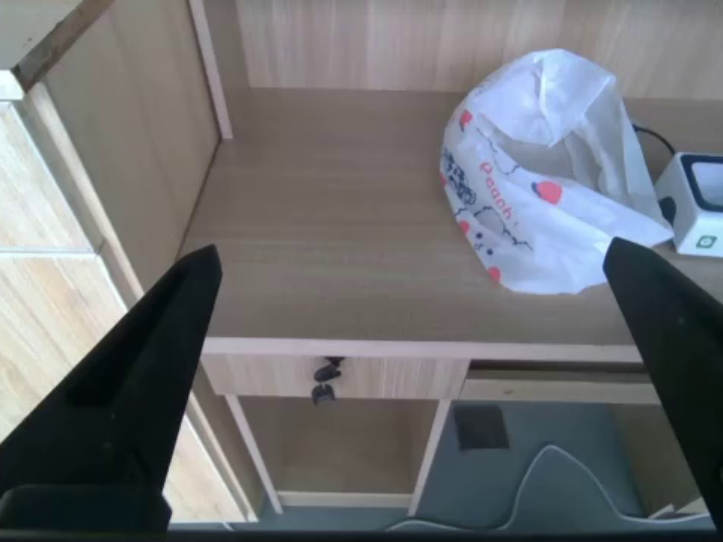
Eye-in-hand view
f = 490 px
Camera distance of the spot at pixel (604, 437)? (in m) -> ~1.170 meters
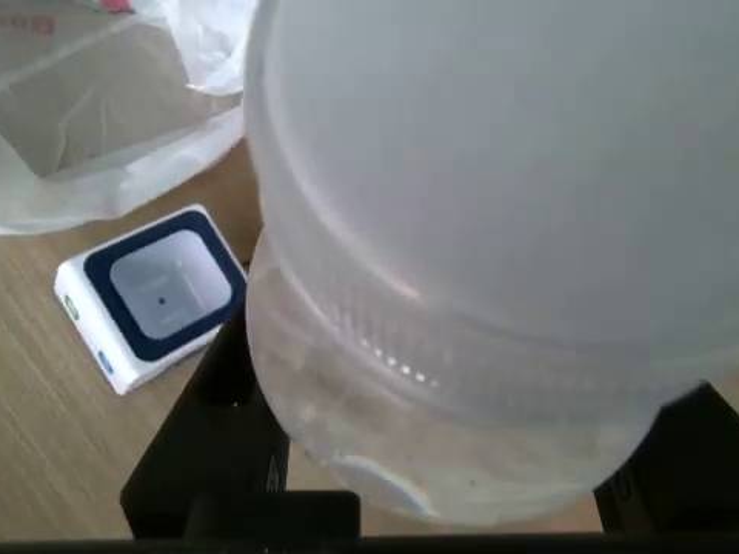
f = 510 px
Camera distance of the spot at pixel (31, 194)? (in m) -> ~0.350 meters
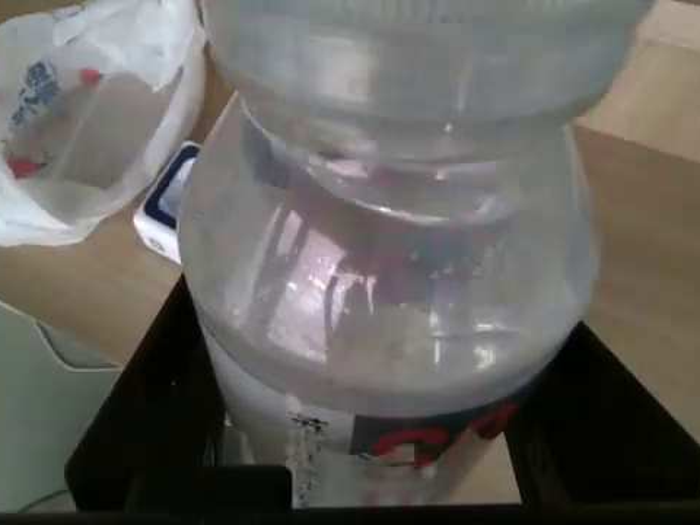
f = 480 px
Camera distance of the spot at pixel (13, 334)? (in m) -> ~1.201 meters
